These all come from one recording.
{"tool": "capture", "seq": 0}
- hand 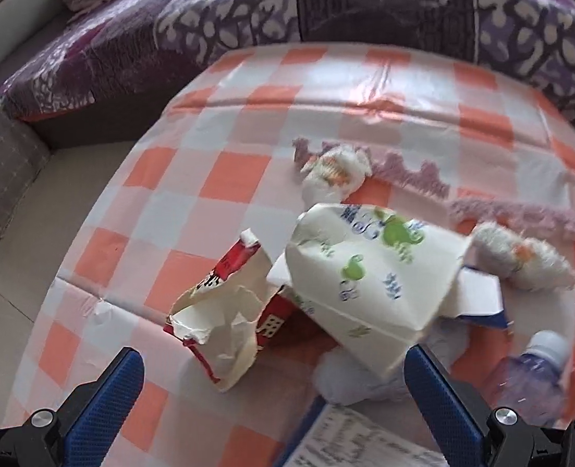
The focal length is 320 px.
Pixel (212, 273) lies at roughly 18 centimeters from the camera.
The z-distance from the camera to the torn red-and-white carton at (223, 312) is 17 centimeters.
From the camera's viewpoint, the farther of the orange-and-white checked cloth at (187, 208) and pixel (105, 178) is pixel (105, 178).
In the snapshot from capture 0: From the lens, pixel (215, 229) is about 27 centimeters away.
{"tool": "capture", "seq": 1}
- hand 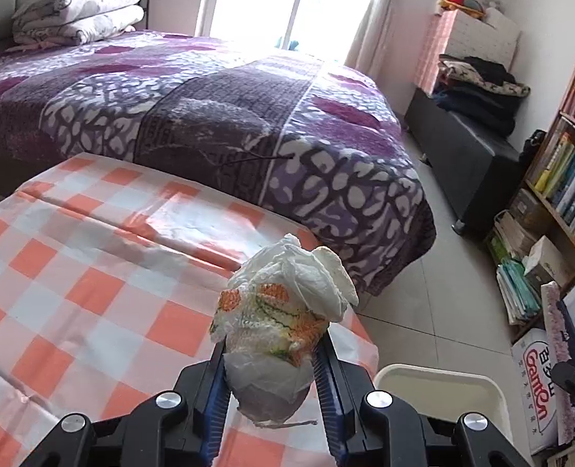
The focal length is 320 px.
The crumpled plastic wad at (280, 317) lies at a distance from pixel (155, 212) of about 39 centimeters.
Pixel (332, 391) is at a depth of 8 centimeters.
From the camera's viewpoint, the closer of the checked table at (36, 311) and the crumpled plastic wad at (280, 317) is the crumpled plastic wad.
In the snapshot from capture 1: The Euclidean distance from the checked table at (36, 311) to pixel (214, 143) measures 39 centimeters.
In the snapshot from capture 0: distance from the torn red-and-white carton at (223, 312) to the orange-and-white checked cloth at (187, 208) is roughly 15 centimeters
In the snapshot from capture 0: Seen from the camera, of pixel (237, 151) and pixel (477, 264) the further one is pixel (237, 151).
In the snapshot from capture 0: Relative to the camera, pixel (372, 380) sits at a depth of 15 centimeters.
